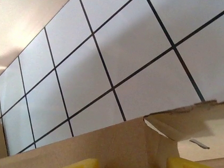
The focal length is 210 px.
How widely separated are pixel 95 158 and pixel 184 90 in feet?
0.53

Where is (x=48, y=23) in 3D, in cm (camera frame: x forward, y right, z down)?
(41.7, -12.2, -11.5)

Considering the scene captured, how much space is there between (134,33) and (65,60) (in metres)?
0.14

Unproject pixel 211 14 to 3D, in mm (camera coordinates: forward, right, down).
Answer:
(223, 108, -76)

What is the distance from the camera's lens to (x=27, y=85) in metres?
0.43

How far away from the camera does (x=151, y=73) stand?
0.844 ft

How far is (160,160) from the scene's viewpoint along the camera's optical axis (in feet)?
0.29

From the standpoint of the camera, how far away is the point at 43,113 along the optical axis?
38.5 cm

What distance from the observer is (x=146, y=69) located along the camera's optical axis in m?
0.26

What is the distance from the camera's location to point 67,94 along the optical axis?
0.35 m

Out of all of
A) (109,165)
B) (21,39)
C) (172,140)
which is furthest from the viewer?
(21,39)

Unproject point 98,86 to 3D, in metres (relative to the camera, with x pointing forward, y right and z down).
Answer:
(0.310, -0.019, 0.004)

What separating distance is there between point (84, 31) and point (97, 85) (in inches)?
3.88

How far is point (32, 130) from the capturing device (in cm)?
39.7

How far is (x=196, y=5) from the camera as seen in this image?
0.23 meters

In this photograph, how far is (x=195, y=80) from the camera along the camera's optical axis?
0.728 ft

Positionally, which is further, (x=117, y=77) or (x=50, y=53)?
(x=50, y=53)

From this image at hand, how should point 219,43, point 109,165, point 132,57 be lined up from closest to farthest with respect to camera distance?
1. point 109,165
2. point 219,43
3. point 132,57

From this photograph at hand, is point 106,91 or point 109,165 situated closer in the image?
point 109,165

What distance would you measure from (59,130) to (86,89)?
8.7cm

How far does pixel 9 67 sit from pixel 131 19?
0.33 m

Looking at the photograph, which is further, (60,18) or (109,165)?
(60,18)

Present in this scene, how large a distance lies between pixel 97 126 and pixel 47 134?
11.9cm
